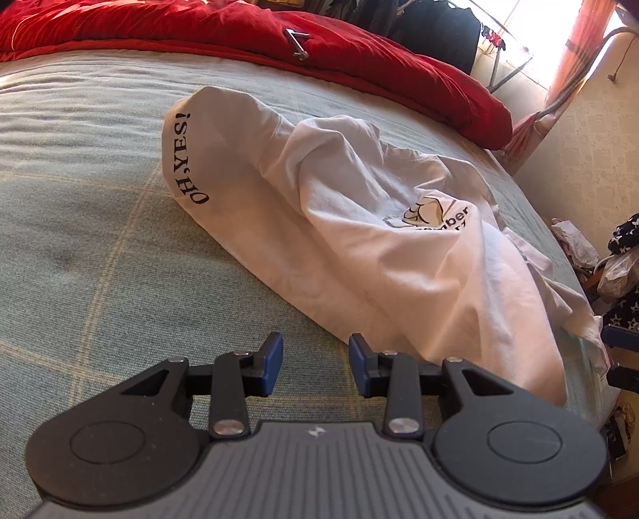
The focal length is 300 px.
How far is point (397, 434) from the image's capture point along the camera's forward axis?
5.6 centimetres

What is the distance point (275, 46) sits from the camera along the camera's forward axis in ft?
1.747

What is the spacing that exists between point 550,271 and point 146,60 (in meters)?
0.771

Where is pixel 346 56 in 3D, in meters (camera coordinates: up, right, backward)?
(0.507, 0.073, -0.573)

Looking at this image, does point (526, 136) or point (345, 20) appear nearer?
point (345, 20)

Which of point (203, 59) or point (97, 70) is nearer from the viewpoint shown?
point (97, 70)

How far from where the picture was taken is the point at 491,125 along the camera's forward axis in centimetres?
74.5

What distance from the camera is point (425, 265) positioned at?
0.160 metres

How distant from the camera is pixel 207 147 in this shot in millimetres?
217

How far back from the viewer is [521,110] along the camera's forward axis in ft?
5.228

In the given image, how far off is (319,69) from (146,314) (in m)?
0.677

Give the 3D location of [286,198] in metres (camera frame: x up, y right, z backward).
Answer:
(0.056, -0.023, -0.232)

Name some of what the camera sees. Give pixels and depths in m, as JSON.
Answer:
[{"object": "bed", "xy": [100, 260], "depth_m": 0.158}, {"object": "rumpled white T-shirt", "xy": [360, 224], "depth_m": 0.196}]

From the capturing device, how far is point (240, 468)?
46mm

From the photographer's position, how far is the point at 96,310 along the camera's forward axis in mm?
138

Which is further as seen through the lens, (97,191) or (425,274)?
(97,191)

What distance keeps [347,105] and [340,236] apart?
0.434 m

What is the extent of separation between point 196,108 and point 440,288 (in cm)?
21.8
